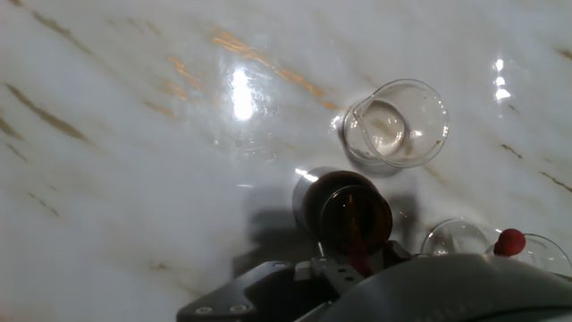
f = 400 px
Pixel (301, 114) appears at a camera distance of 33.1 centimetres.
Looking through the camera, pixel (287, 71) is about 32.9 centimetres away.
The camera depth at pixel (338, 141) is 33.5 centimetres.
In camera coordinates, pixel (113, 186) has a depth of 31.8 centimetres.
The distance between the camera and pixel (107, 80) comes out to 31.5 centimetres.
Pixel (11, 209) lies at a distance from pixel (377, 52) of about 31.5 centimetres.
